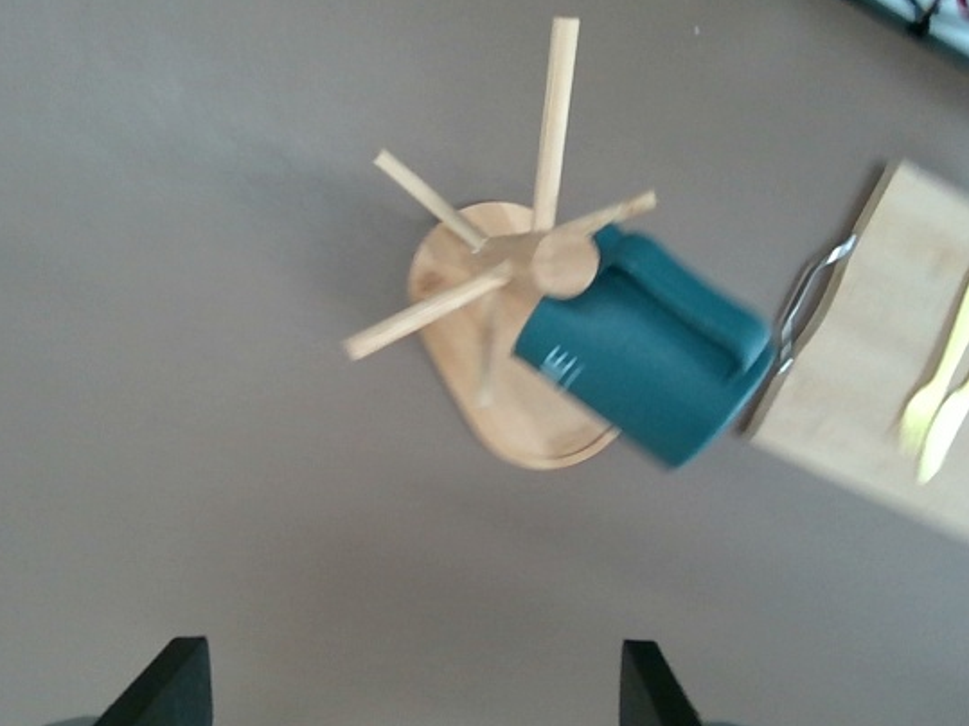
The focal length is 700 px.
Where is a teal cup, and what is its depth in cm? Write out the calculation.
Location: (651, 347)
Endpoints: (599, 412), (697, 279)
Size in the image = sqrt((697 - 599)^2 + (412 - 279)^2) = 165 px
Actual size ≈ 7.5 cm
Depth = focal length * actual size / size in the image = 700 * 7.5 / 165 = 31.8 cm
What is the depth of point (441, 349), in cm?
53.3
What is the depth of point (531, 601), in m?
0.600
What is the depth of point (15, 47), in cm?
46.9
